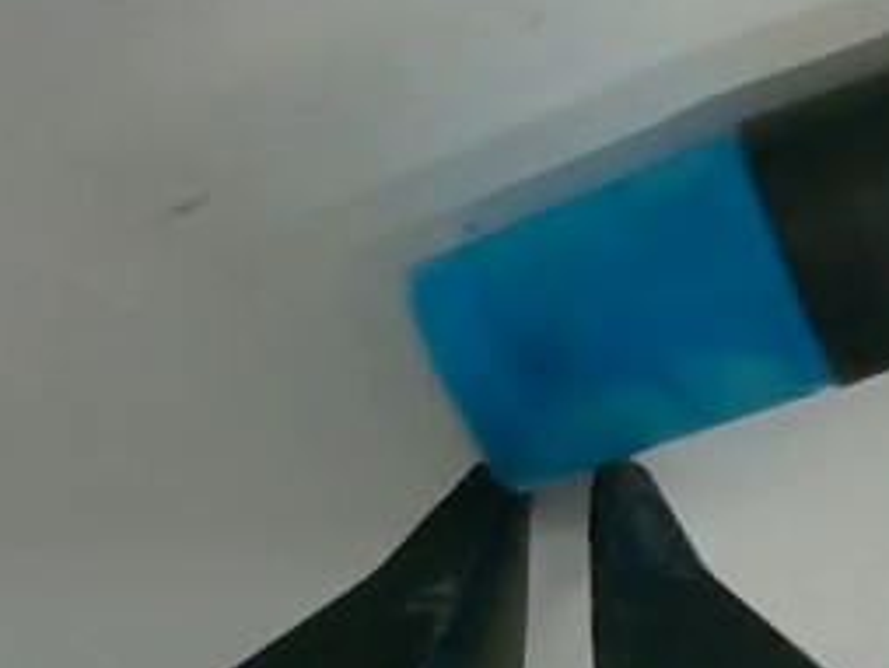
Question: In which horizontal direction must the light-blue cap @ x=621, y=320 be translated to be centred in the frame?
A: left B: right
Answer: A

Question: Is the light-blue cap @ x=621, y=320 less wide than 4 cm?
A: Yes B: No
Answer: A

